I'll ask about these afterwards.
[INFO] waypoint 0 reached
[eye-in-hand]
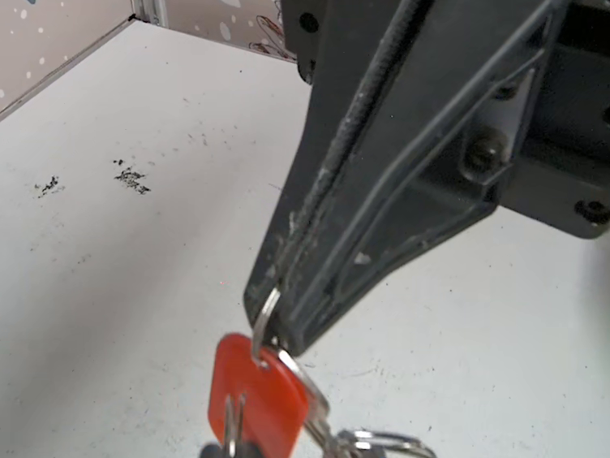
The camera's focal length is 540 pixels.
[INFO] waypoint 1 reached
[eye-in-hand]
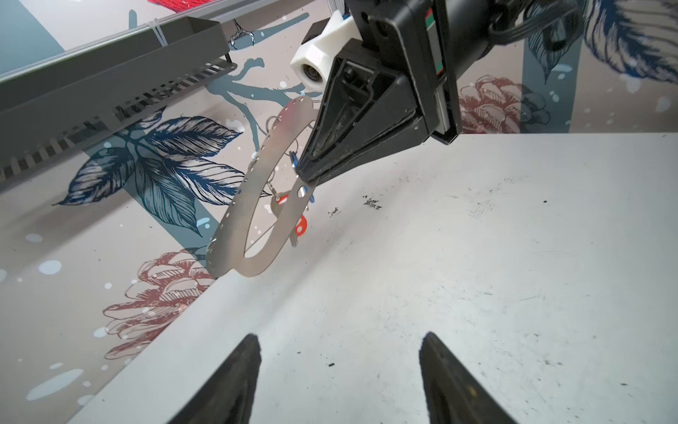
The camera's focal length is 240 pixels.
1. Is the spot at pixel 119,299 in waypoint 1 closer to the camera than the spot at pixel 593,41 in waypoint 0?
No
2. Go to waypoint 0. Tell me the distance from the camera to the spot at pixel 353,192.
106 millimetres
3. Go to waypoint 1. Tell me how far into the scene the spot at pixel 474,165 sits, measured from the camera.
493 millimetres
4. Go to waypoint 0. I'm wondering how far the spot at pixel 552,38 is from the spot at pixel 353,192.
53 millimetres
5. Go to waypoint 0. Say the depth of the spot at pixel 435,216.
142 millimetres
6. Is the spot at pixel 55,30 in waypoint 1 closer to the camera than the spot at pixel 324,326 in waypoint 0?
No
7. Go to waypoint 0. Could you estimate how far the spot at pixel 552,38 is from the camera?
118 millimetres
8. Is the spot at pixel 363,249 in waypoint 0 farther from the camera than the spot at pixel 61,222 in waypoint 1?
No
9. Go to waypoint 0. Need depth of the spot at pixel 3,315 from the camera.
468 millimetres
